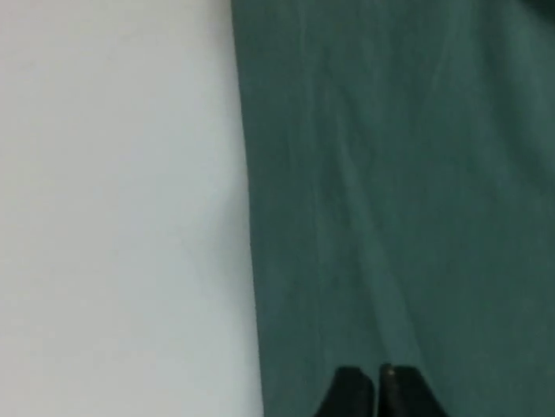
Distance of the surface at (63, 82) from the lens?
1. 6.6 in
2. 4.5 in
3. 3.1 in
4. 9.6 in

4

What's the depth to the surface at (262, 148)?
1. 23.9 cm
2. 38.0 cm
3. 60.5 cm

1

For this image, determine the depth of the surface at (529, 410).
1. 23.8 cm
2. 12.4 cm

1

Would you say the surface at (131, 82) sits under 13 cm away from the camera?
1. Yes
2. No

2

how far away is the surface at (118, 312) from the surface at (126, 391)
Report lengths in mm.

28 mm

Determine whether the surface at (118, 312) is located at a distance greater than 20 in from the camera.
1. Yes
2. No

2

